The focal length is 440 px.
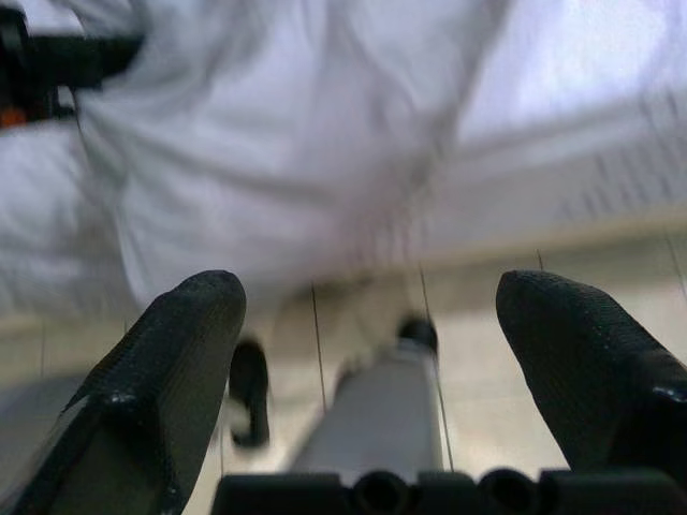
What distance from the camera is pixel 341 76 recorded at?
24.9cm

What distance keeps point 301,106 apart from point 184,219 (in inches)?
3.89

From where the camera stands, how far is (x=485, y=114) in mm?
294

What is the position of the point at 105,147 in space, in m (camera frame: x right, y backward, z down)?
(-0.143, -0.261, -0.065)

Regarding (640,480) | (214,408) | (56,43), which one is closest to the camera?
(640,480)

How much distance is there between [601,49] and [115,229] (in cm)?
32.8

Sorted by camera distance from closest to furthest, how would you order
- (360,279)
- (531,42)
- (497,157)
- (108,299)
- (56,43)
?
1. (56,43)
2. (531,42)
3. (497,157)
4. (108,299)
5. (360,279)

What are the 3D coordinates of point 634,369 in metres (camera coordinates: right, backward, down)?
(0.042, -0.062, 0.016)

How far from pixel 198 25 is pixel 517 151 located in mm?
236

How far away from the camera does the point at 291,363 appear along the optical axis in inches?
27.78

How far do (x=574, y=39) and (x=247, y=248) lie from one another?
0.825 feet

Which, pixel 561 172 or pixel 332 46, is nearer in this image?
pixel 332 46

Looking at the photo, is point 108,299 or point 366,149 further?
point 108,299

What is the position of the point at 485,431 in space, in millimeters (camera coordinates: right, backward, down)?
(209, -633, 259)

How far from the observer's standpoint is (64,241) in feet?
1.226

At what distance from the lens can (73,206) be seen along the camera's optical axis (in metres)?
0.347

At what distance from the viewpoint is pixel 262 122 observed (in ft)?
0.818

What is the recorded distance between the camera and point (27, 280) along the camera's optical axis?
396 mm

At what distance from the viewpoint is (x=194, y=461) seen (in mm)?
74

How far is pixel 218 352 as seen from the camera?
8.6 centimetres

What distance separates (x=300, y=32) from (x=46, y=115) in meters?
0.152

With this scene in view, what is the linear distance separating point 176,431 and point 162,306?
24mm
